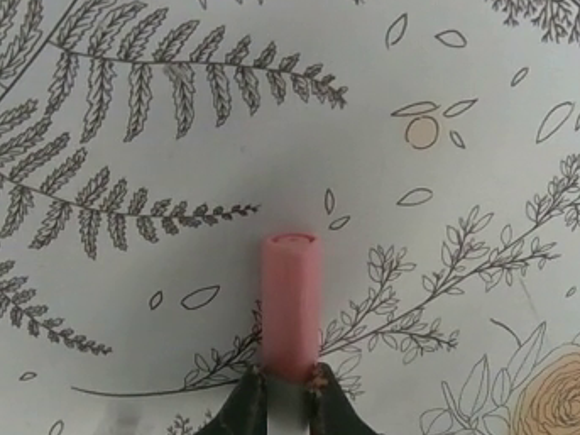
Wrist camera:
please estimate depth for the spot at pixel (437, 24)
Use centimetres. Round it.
14
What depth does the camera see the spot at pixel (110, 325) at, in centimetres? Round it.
14
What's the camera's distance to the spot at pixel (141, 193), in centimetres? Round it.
13
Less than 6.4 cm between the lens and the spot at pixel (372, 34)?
no
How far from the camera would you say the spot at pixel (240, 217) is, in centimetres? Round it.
14
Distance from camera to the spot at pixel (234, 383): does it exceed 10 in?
no
